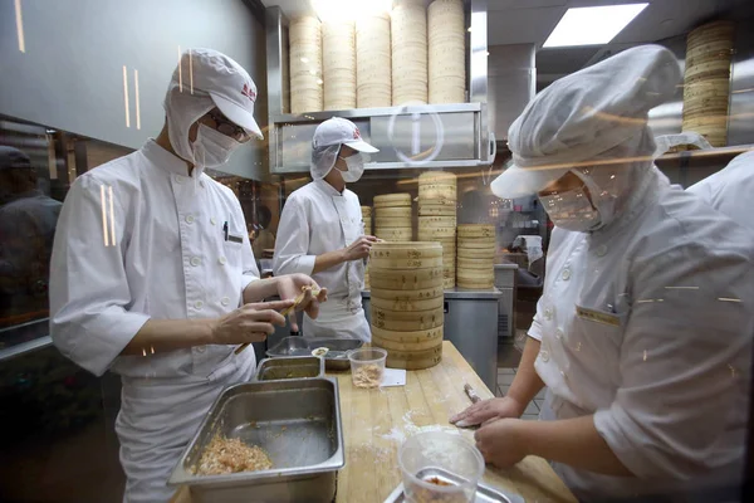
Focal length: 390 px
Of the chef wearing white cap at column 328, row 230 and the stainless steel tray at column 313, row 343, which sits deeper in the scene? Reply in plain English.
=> The chef wearing white cap is further away.
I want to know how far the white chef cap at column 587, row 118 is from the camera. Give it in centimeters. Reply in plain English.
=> It's about 61.3 cm away.
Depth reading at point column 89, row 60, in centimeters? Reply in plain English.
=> Roughly 89.3 cm from the viewpoint.
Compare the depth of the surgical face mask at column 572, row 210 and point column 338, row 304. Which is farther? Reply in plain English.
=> My answer is point column 338, row 304.
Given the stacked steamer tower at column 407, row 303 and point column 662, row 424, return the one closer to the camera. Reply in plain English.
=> I'd say point column 662, row 424.
